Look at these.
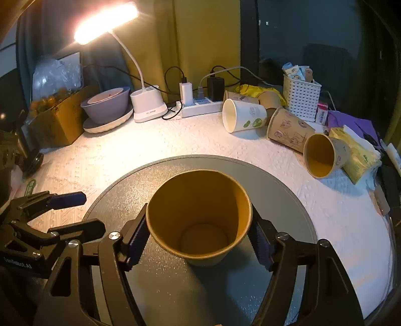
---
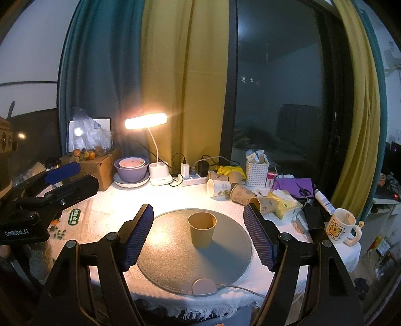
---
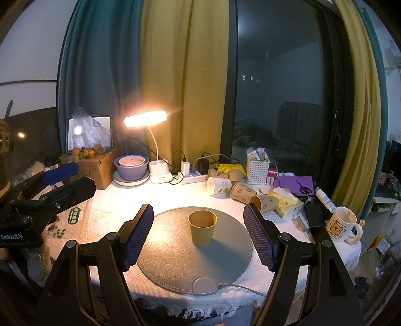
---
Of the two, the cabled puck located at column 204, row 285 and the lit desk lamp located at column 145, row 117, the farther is the lit desk lamp.
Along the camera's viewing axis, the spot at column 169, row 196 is 59.5 centimetres out.
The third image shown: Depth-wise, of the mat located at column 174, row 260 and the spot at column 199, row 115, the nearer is the mat located at column 174, row 260.
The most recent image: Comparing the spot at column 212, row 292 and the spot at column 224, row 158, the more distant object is the spot at column 224, row 158.
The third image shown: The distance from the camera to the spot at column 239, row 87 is 69.8 centimetres.
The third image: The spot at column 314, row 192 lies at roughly 52.5 centimetres from the camera.
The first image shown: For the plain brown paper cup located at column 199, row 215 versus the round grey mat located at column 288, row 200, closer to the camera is the plain brown paper cup.
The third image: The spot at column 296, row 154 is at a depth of 93.6 centimetres.
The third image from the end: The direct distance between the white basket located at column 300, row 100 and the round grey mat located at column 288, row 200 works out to 31.3 centimetres.
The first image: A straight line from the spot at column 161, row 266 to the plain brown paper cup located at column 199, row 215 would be 7.2 centimetres long.
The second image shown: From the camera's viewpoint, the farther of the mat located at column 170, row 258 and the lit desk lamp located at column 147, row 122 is the lit desk lamp.
